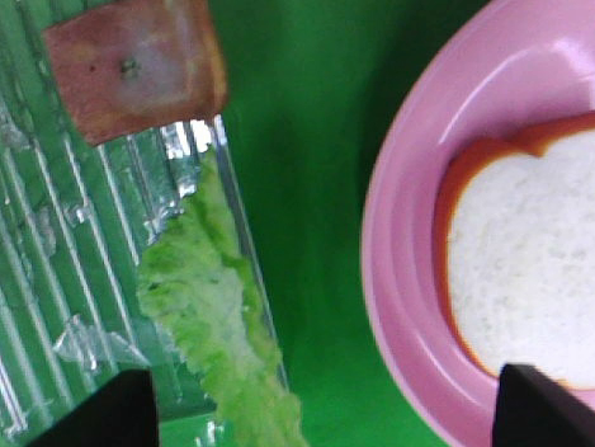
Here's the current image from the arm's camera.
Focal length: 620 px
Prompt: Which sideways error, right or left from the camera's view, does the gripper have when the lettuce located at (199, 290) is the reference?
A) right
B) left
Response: A

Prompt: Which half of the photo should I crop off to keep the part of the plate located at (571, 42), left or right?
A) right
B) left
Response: B

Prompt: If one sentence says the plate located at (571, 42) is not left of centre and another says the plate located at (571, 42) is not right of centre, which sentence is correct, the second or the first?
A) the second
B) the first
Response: B

